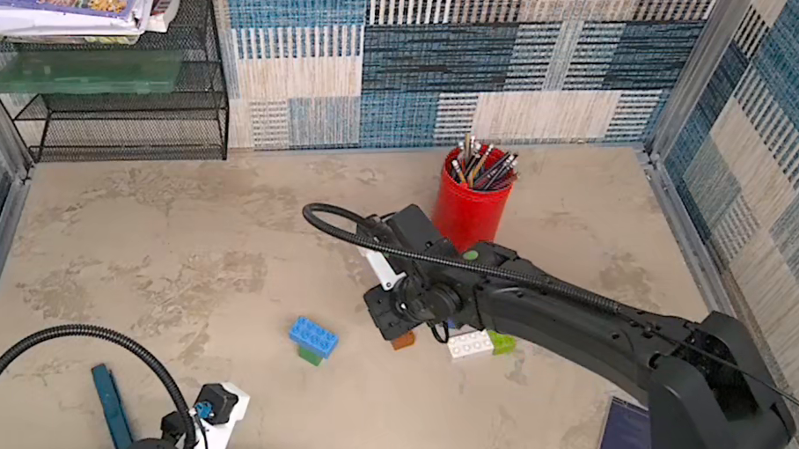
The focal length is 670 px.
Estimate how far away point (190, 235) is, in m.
1.132
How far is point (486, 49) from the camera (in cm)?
112.0
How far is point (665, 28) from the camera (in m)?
1.088
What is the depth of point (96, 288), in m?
1.055
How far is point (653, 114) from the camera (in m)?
1.225
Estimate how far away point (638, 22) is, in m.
1.076
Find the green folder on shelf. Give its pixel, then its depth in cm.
(10, 71), 100.4 cm
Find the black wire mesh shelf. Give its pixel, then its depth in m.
(157, 92), 0.961 m
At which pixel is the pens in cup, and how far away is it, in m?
(483, 166), 1.039 m
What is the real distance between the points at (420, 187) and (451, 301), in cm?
56.1
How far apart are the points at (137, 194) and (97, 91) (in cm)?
26.3
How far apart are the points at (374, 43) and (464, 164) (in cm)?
26.5
